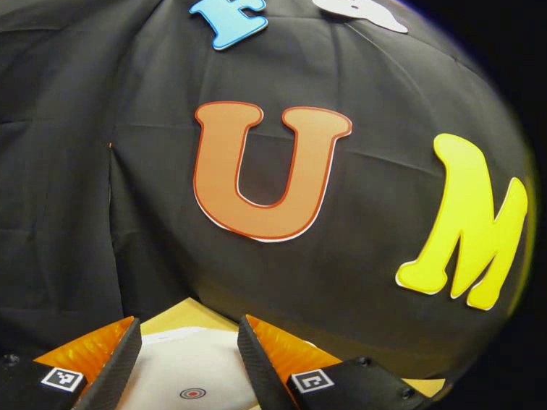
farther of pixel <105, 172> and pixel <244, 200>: pixel <105, 172>
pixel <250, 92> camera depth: 407 mm
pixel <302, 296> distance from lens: 398 mm
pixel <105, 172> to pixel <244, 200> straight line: 409 mm
